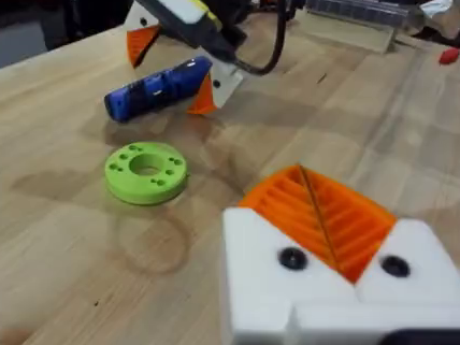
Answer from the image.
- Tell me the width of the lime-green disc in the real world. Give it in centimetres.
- roughly 8.5 centimeters
